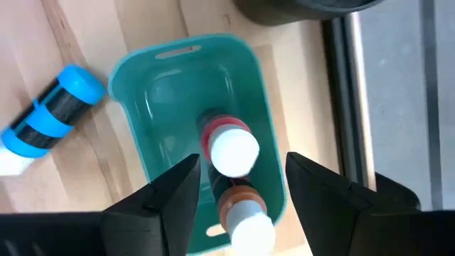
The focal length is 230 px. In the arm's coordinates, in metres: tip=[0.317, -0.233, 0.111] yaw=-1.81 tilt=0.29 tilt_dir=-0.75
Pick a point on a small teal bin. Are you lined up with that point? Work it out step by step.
Small teal bin: pixel (153, 92)
Going straight down, the gripper lands at: (240, 156)
Offset right in the image: about -0.061 m
Offset up in the image: about 0.036 m
Image right, in the arm's axes = (cos(yaw), sin(yaw)) = (cos(-1.81), sin(-1.81)) = (-0.237, -0.972)
Image up, in the arm's axes = (-sin(yaw), cos(yaw)) = (0.972, -0.237)
Move = offset right * image right + offset up * image up = -0.061 * (-0.237, -0.972) + 0.036 * (0.972, -0.237) = (0.049, 0.051) m
Goal = tip + move = (0.317, -0.233) + (0.049, 0.051) = (0.366, -0.182) m
Distance to move = sqrt(0.049^2 + 0.051^2) = 0.071 m
Lined up (within 0.02 m)? 0.071 >= 0.02, so no
